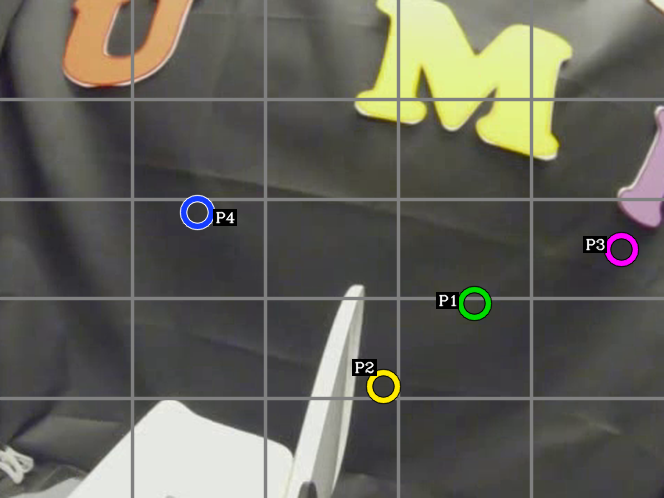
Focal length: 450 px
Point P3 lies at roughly 829 mm from the camera.
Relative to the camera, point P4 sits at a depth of 954 mm.
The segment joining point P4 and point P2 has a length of 618 mm.
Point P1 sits 913 mm from the camera.
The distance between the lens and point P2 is 983 mm.
